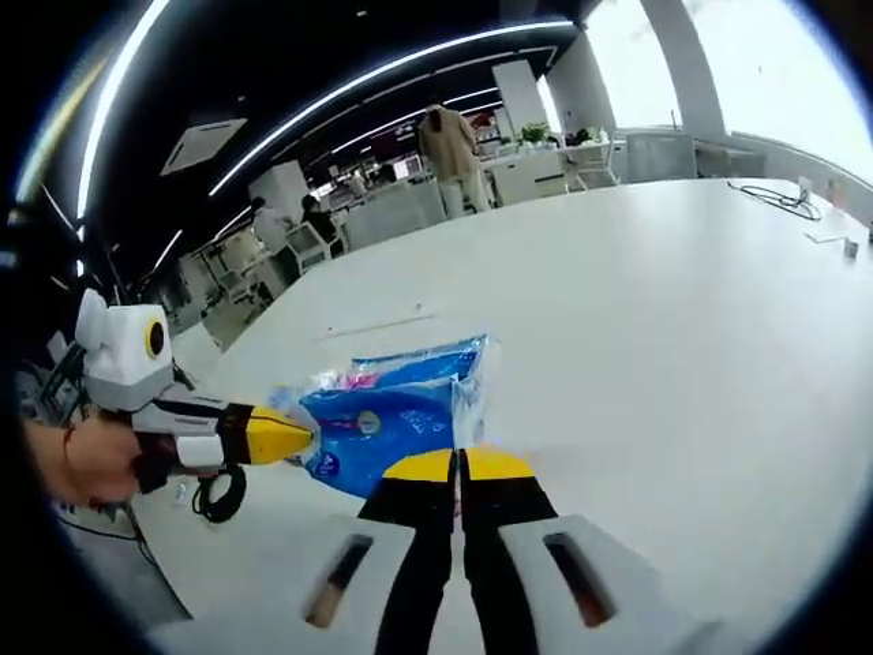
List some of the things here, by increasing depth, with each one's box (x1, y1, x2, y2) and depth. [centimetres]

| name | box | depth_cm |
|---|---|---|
| white office chair | [626, 131, 697, 183] | 122.9 |
| white office chair | [567, 135, 621, 191] | 244.6 |
| white office chair | [286, 224, 331, 276] | 274.0 |
| green potted plant | [521, 123, 550, 145] | 278.6 |
| white office chair | [220, 269, 252, 304] | 377.5 |

